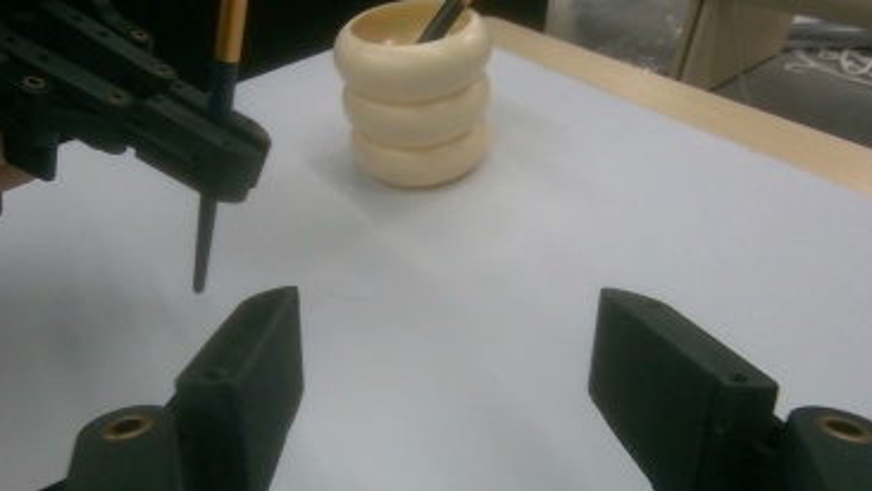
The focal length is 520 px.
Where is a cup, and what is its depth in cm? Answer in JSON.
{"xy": [415, 84], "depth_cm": 31.3}
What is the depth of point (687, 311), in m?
0.278
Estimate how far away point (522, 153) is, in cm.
39.2
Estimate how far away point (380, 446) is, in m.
0.242
